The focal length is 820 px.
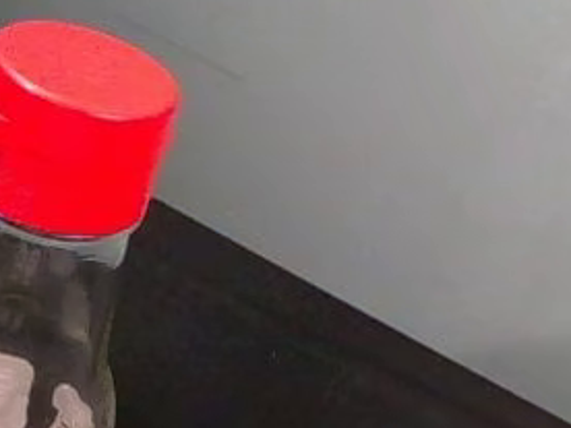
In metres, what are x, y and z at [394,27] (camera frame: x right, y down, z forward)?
(0.087, -0.148, 0.646)

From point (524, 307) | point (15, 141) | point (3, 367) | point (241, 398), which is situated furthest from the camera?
point (524, 307)

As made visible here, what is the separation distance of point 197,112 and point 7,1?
7.74 inches

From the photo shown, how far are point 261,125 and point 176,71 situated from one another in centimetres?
8.8

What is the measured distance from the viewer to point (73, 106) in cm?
12.3

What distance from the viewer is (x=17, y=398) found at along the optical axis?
15.2cm

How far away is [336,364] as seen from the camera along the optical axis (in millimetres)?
365

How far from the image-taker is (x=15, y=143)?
12.7 cm

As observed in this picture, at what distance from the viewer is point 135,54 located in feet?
0.465

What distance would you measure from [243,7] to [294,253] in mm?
226

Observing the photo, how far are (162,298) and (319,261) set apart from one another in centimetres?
40.9

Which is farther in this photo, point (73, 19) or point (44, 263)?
point (73, 19)

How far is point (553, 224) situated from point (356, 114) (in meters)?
0.189

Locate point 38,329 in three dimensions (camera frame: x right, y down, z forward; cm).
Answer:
(-4.3, 2.1, 14.9)

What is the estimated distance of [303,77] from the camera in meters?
0.690

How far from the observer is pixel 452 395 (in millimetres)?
379

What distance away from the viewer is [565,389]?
2.357ft

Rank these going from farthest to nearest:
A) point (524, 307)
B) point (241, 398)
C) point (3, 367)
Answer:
point (524, 307)
point (241, 398)
point (3, 367)

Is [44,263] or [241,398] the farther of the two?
[241,398]

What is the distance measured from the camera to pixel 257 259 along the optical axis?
1.328 feet

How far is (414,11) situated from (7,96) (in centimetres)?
54.9

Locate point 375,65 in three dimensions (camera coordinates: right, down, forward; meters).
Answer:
(0.074, -0.121, 0.664)

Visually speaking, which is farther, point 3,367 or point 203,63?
point 203,63
